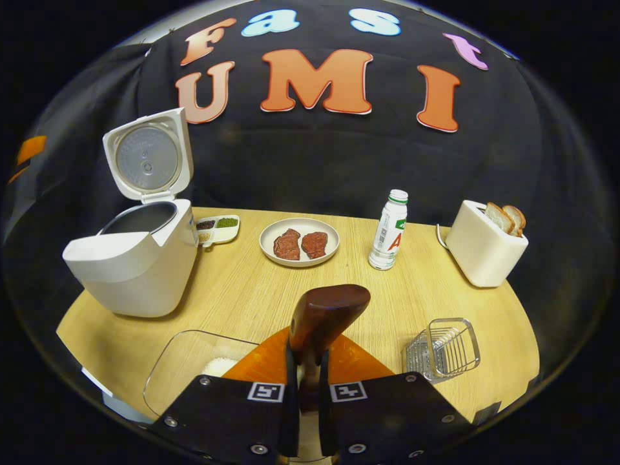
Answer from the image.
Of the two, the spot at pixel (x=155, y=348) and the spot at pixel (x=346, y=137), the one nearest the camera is the spot at pixel (x=155, y=348).
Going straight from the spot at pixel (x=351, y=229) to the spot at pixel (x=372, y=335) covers 39.6 centimeters.
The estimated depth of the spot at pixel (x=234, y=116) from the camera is 60.9 centimeters.
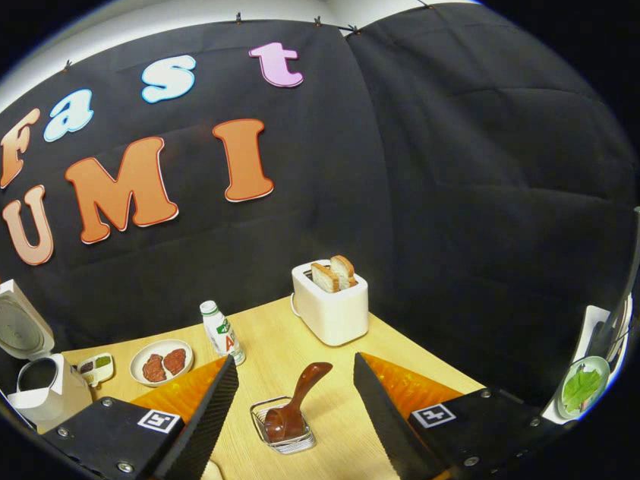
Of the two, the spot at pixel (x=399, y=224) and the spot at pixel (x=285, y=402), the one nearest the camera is the spot at pixel (x=285, y=402).
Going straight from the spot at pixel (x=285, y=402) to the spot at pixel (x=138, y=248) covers 66.1 centimeters.
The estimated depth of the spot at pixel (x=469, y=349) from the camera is 69.9 centimeters.
